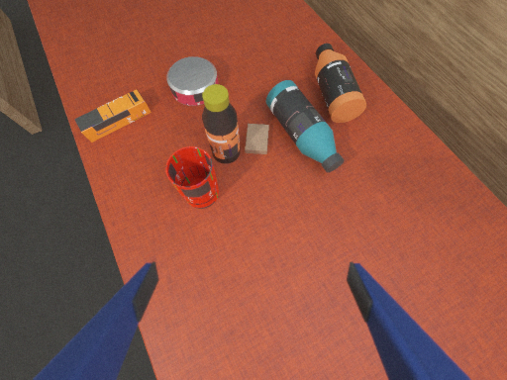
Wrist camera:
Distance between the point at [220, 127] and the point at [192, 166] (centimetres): 8
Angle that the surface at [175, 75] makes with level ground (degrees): 0
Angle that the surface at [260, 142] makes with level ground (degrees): 0
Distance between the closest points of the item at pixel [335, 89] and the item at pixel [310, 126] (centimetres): 2
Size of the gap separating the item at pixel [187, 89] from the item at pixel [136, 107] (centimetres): 5
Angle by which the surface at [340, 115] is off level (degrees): 90
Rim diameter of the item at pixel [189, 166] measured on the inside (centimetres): 5
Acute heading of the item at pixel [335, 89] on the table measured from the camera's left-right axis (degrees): 79
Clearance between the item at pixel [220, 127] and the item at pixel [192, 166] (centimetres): 3
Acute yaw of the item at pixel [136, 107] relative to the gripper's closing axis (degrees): 35
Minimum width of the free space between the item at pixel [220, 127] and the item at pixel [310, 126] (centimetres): 7
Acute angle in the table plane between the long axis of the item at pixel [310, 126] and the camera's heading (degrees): 28
